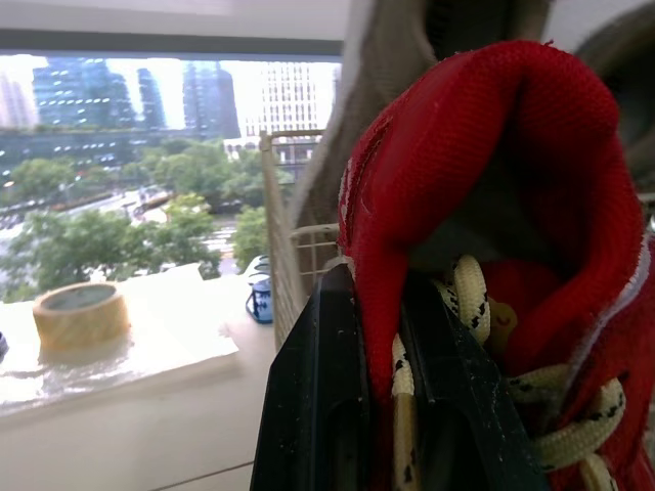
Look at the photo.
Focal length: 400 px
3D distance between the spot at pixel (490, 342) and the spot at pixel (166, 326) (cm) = 46.6
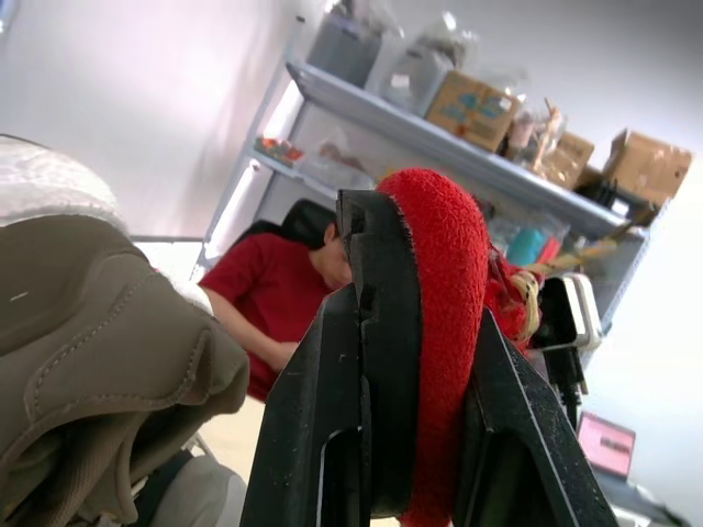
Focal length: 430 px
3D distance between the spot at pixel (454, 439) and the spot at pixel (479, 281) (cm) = 2.4
